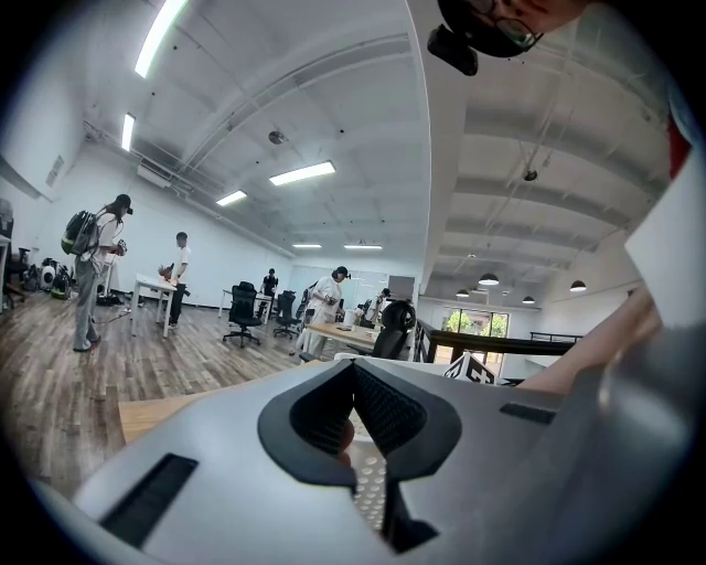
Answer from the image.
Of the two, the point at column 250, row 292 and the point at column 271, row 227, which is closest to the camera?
point at column 250, row 292
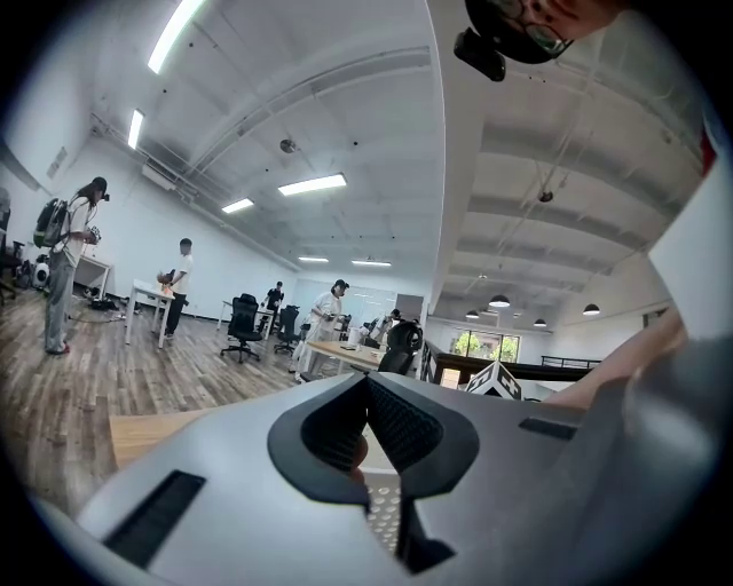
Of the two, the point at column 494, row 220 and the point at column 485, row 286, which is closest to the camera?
point at column 494, row 220
